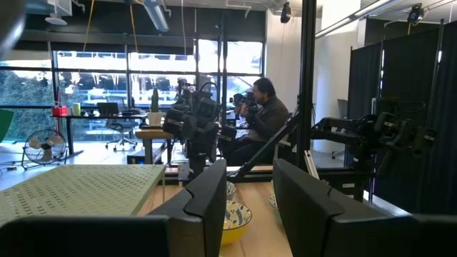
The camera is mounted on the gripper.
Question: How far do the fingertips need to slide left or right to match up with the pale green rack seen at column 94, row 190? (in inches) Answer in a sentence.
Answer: I'd say 9 in left.

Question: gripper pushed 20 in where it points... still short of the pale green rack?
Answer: No

